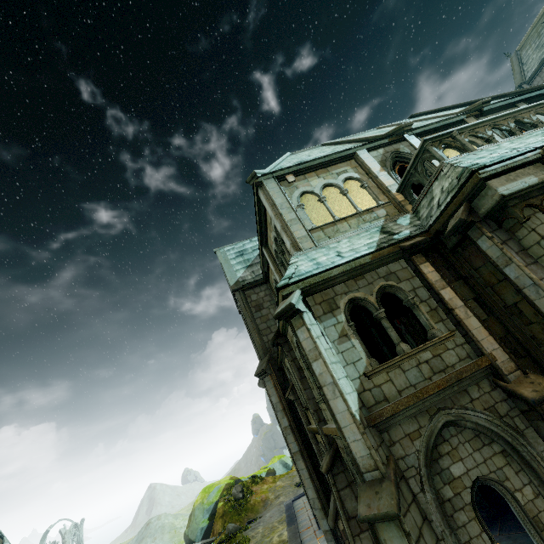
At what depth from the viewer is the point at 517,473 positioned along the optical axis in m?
5.76

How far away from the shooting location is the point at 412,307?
7.43m

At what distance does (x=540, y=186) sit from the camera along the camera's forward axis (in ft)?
20.5

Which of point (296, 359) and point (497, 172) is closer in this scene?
point (497, 172)

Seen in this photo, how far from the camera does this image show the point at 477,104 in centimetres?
1282

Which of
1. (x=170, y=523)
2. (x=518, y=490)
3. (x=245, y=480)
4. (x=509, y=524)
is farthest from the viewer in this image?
(x=170, y=523)

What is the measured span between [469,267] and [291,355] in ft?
20.3

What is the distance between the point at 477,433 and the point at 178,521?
77.8 meters

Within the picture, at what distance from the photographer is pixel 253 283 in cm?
1869

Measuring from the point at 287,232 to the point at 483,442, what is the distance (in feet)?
25.3

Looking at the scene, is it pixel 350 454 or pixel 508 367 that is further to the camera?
pixel 508 367

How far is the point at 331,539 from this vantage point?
39.9 ft

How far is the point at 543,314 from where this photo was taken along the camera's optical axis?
593 centimetres

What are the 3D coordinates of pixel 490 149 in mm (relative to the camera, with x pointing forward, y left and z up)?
(8039, -6444, 3630)

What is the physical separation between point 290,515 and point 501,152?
24347 millimetres

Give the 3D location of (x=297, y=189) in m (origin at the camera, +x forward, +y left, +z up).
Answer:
(10.99, -1.05, 3.31)

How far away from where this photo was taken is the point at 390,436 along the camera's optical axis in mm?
5855

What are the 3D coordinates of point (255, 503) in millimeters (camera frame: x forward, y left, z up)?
(25453, 1551, -21675)

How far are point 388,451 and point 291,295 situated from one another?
394 centimetres

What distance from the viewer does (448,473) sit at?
577cm

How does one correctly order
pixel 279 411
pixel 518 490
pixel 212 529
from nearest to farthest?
pixel 518 490, pixel 279 411, pixel 212 529

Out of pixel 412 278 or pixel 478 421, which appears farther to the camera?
pixel 412 278

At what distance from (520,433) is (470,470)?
136cm
